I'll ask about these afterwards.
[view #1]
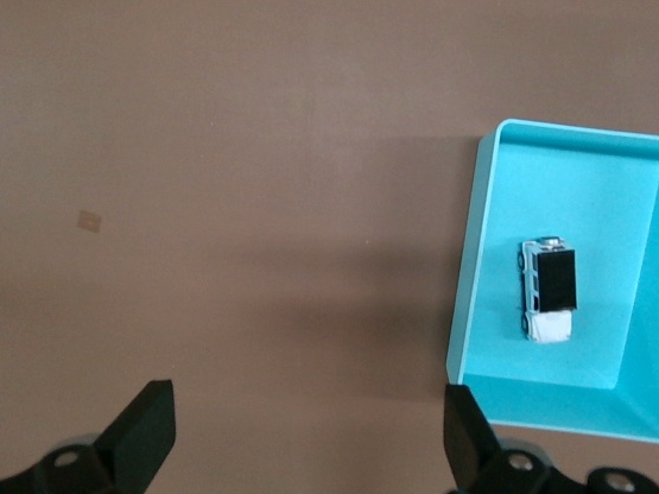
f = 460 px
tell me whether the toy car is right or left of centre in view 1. right
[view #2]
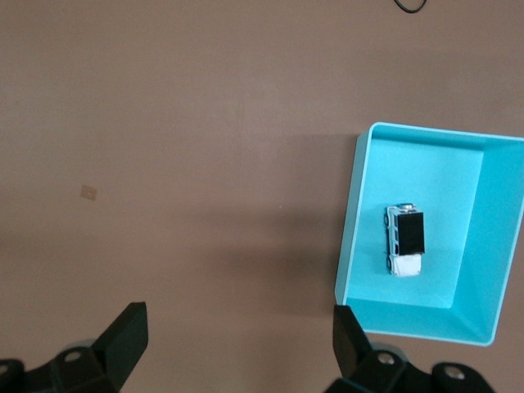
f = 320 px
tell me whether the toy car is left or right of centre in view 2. right
